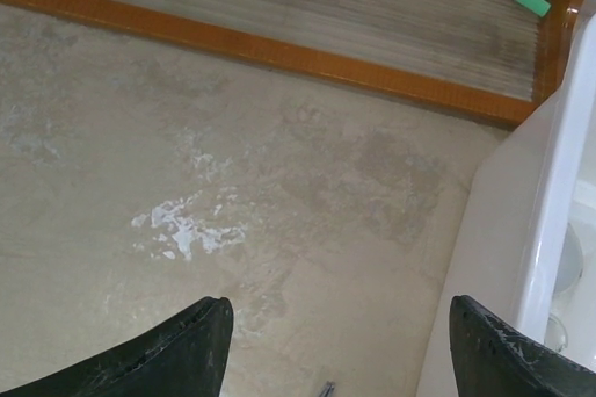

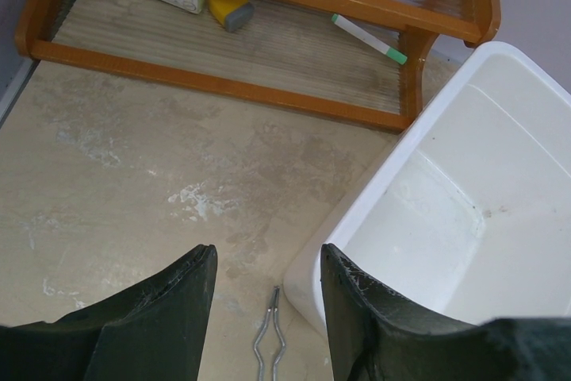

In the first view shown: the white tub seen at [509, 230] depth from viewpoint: 27.8 cm
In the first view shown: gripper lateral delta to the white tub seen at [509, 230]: Right: 8.8 cm
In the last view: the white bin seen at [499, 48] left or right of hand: Right
